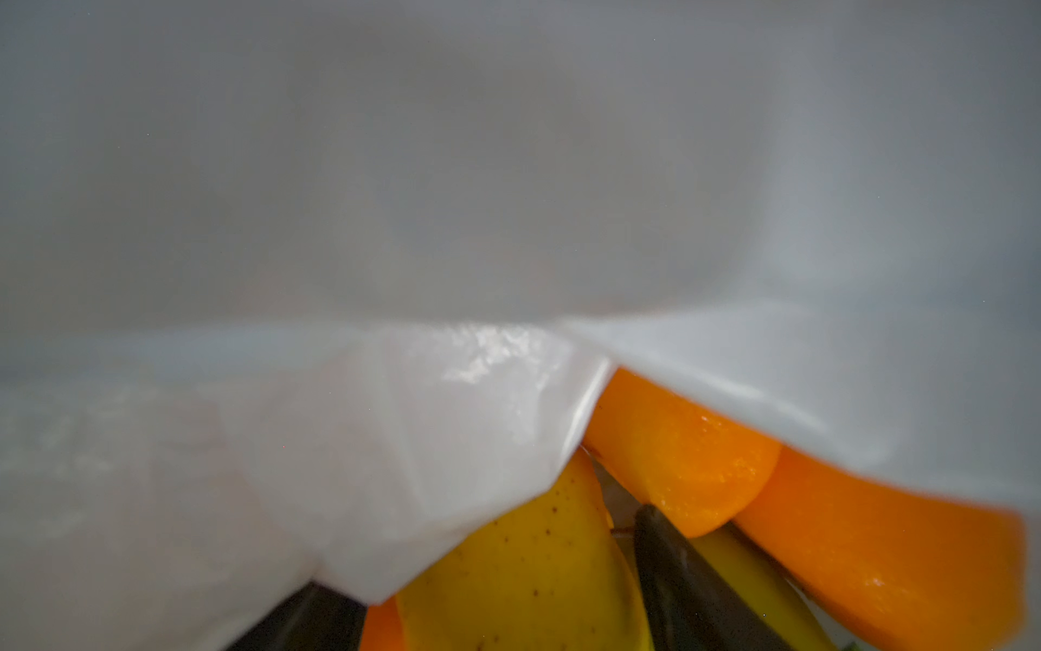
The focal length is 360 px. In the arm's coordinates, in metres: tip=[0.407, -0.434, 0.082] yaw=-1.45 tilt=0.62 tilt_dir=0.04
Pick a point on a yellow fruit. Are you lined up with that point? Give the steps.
Yellow fruit: pixel (537, 591)
Going straight down, the gripper lands at: (505, 530)
Gap right in the picture ≈ 0.005 m
Gap up in the picture ≈ -0.006 m
Picture right, in the arm's axes = (cos(yaw), sin(yaw)) = (cos(-1.45), sin(-1.45)) = (0.121, -0.993)
Picture up, in the arm's axes = (-sin(yaw), cos(yaw)) = (0.993, 0.121)
Move = gap right × picture right + gap up × picture up = 0.005 × (0.121, -0.993) + (-0.006) × (0.993, 0.121) = (-0.005, -0.006) m
Goal = tip + move = (0.407, -0.434) + (-0.005, -0.006) = (0.402, -0.440) m
Distance to move = √((-0.005)² + (-0.006)²) = 0.008 m
Lined up (within 0.02 m)? 0.008 < 0.02, so yes
